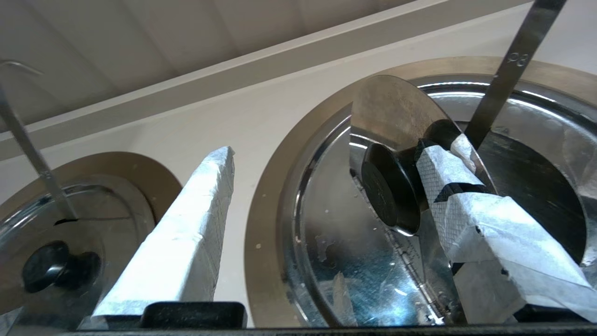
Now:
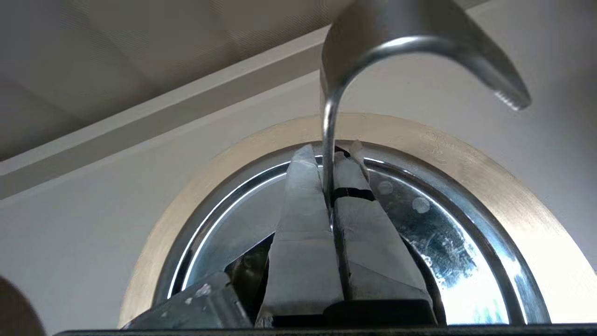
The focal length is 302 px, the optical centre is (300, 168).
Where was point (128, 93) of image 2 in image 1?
[285, 22]
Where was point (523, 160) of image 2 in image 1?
out of view
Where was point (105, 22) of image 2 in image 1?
out of view
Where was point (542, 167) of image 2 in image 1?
out of view
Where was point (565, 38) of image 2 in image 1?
out of view
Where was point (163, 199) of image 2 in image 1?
[306, 104]
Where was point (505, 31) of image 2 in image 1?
out of view
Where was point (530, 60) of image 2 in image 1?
out of view
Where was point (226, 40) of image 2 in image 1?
out of view
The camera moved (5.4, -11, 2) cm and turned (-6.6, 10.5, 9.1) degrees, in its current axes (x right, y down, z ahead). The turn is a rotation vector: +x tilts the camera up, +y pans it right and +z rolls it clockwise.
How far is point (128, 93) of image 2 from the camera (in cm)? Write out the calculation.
In image 1: (285, 22)
Lens distortion: small
Without the rotation = (285, 22) rotated by (6.6, -10.5, -9.1) degrees = (197, -20)
Shift in y = -20 - 93 = -113 px
Pixels from centre = -20 - 168 = -188 px
Depth = (focal length * move down - pixels from centre * move ahead) / shift = (302 * (-11) - (-188) * 2) / (-113) = (-3322 - (-376)) / (-113) = -2946 / (-113) = 26.1 cm
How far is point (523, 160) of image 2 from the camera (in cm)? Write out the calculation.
In image 1: out of view, so can't triangulate
Depth by eye: about 20.0 cm
